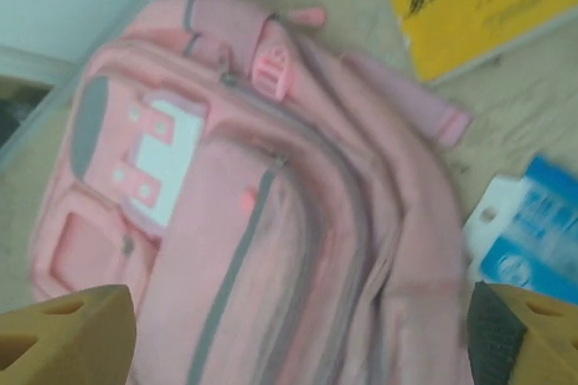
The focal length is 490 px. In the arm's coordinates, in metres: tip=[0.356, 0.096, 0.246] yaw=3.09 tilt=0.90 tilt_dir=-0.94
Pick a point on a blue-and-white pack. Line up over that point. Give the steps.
Blue-and-white pack: at (548, 236)
Going straight down, the gripper lands at: (560, 254)
Gap right in the picture: about -0.006 m
Gap up in the picture: about 0.010 m
Picture right, in the arm's axes = (cos(yaw), sin(yaw)) = (cos(3.09), sin(3.09)) = (-0.999, 0.052)
Picture up, in the arm's axes = (-sin(yaw), cos(yaw)) = (-0.052, -0.999)
Move = gap right * picture right + gap up * picture up = -0.006 * (-0.999, 0.052) + 0.010 * (-0.052, -0.999) = (0.005, -0.010) m
Goal = tip + move = (0.356, 0.096) + (0.005, -0.010) = (0.361, 0.086) m
Length of the move = sqrt(0.005^2 + (-0.010)^2) = 0.011 m
Lined up before the move (within 0.02 m)? 0.011 < 0.02, so yes
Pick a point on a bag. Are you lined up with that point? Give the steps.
Bag: at (237, 178)
Going straight down, the gripper lands at: (560, 254)
Gap right in the picture: about -0.192 m
Gap up in the picture: about 0.048 m
Picture right, in the arm's axes = (cos(yaw), sin(yaw)) = (cos(3.09), sin(3.09)) = (-0.999, 0.052)
Picture up, in the arm's axes = (-sin(yaw), cos(yaw)) = (-0.052, -0.999)
Move = gap right * picture right + gap up * picture up = -0.192 * (-0.999, 0.052) + 0.048 * (-0.052, -0.999) = (0.189, -0.058) m
Goal = tip + move = (0.356, 0.096) + (0.189, -0.058) = (0.545, 0.038) m
Length of the move = sqrt(0.189^2 + (-0.058)^2) = 0.198 m
Lined up (within 0.02 m)? 0.198 >= 0.02, so no
